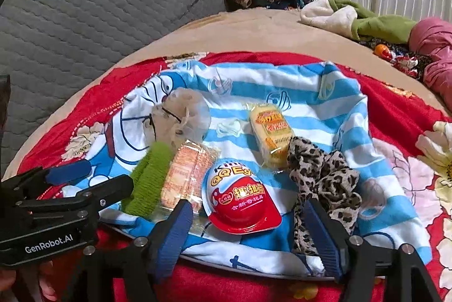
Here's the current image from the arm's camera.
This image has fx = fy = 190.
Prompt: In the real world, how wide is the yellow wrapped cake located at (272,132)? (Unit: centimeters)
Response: Approximately 3.9 cm.

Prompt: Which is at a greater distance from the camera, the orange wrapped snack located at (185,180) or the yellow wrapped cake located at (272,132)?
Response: The yellow wrapped cake.

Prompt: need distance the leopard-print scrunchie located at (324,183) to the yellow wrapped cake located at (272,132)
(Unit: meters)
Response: Approximately 0.077 m.

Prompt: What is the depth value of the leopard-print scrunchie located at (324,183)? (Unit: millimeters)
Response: Approximately 142 mm.

